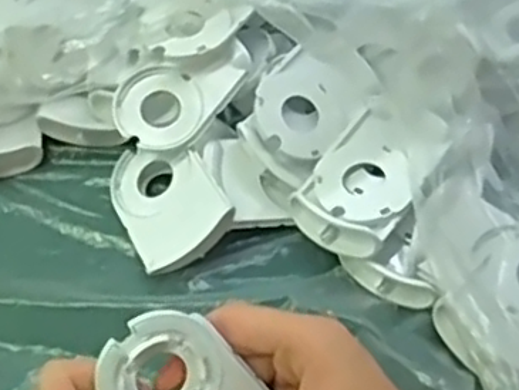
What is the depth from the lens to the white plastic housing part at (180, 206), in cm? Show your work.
Edge pixels: (128, 150), (187, 265)
Physical span parallel to the image plane ≈ 7.3 cm
Apparent span = sqrt((187 - 128)^2 + (265 - 150)^2) = 129 px
Focal length ≈ 810 px
Depth = focal length * physical span / apparent span = 810 * 7.3 / 129 = 45.8 cm
